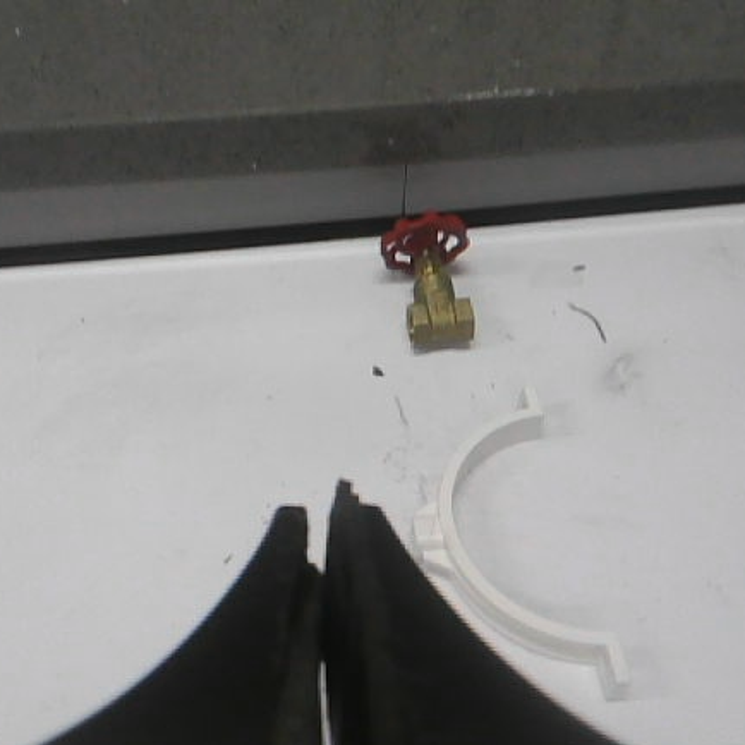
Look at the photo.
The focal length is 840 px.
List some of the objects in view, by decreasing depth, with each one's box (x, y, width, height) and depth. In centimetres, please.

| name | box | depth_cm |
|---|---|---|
| brass valve with red handle | [381, 211, 94, 137] | 47.7 |
| white plastic semicircular ring | [414, 386, 216, 313] | 37.9 |

